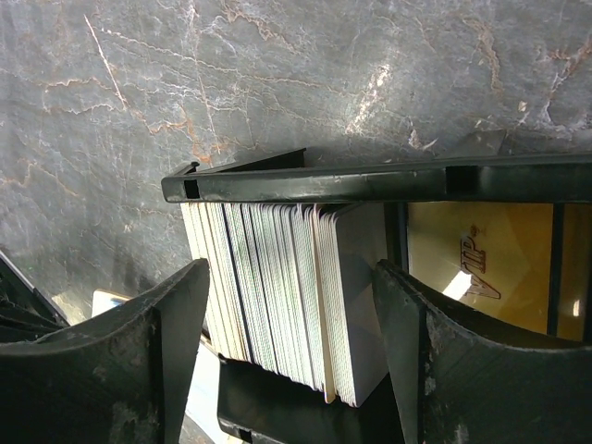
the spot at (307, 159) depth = 193 mm
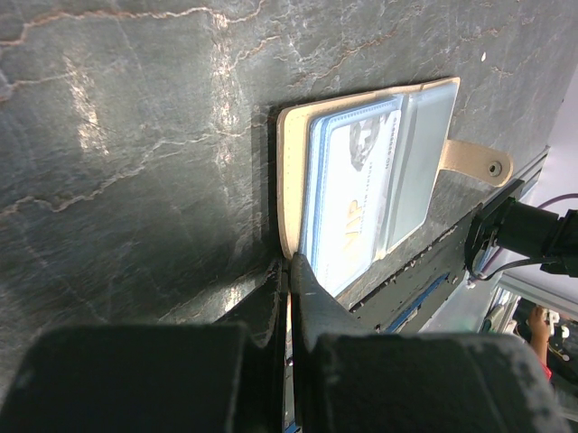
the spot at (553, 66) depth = 428 mm
